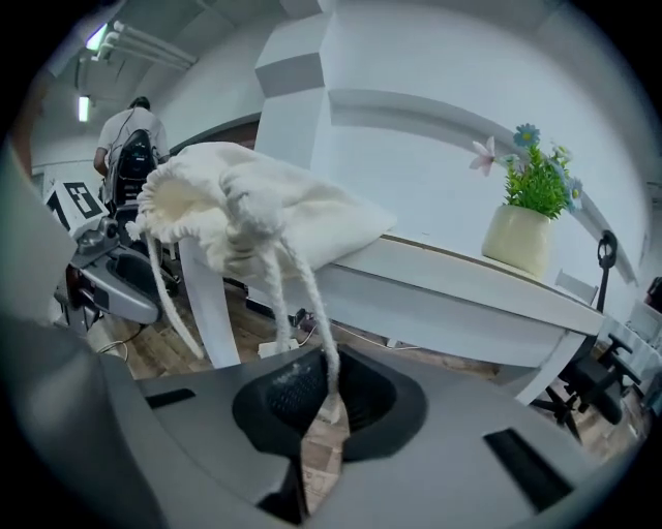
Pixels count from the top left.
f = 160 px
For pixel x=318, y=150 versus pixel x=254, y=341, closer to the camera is pixel x=318, y=150.
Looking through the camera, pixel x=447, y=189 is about 0.747 metres away.
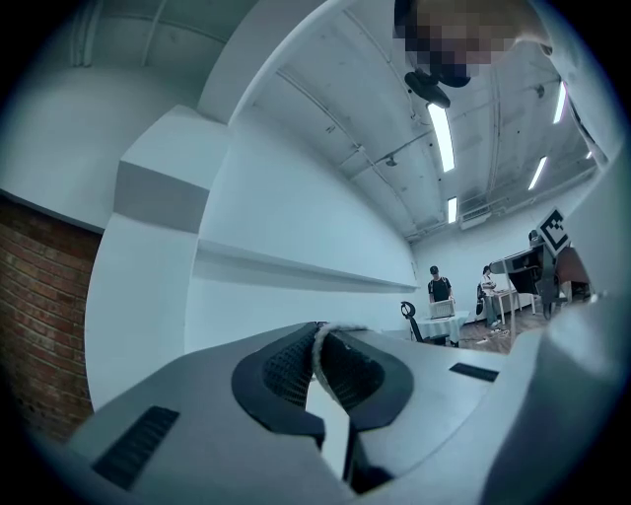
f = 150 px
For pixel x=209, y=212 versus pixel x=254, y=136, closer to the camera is pixel x=209, y=212.
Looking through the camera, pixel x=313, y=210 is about 1.316 metres away.
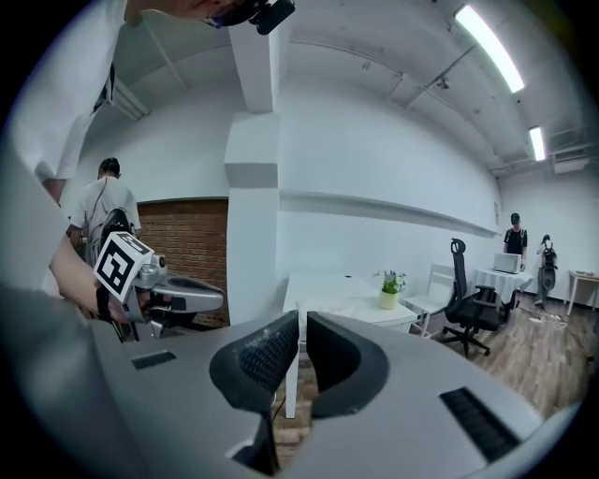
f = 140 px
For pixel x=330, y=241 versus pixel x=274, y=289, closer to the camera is pixel x=274, y=289.
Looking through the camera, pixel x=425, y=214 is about 1.544 metres away.
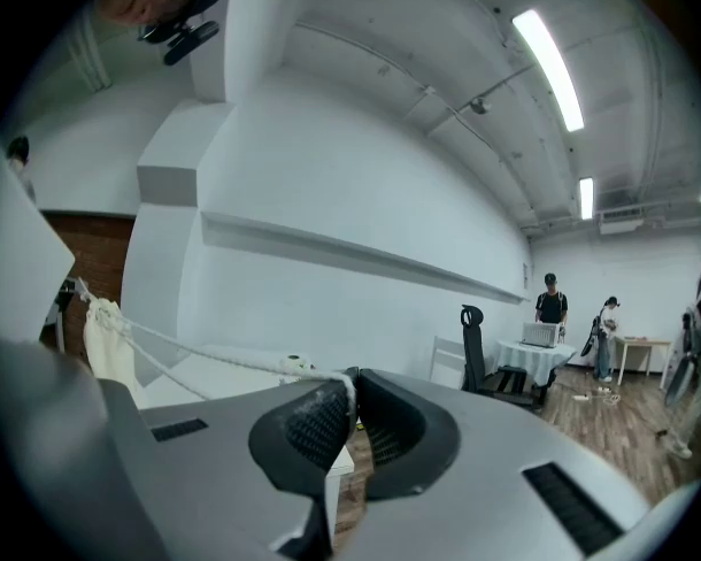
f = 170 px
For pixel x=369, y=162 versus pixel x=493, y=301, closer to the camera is pixel x=369, y=162.
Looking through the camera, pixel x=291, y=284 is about 1.112 metres away.
